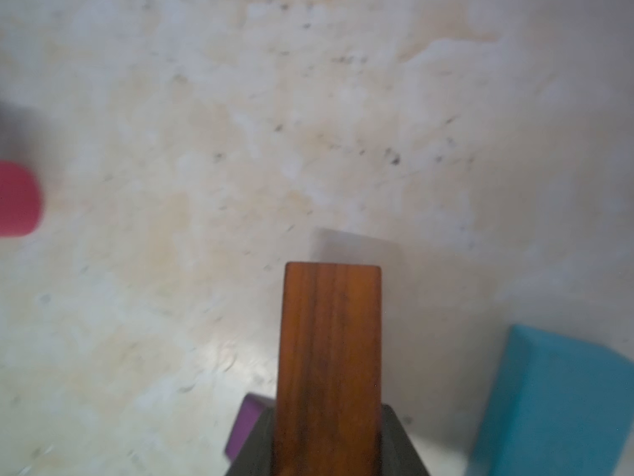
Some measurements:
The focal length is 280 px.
Q1. Does the brown block at (329, 333) appear closer to the camera than the spot at (71, 128) in this picture? (Y/N)
A1. Y

Q2. Quick one: the spot at (327, 358) nearer the lens than the spot at (132, 194)? (Y/N)
A2. Y

Q3. Which is farther out, the spot at (218, 66) or the spot at (541, 190)?
A3. spot at (218, 66)

Q4. Depth of the spot at (286, 309) from the viewer, in cm?
A4. 7.6

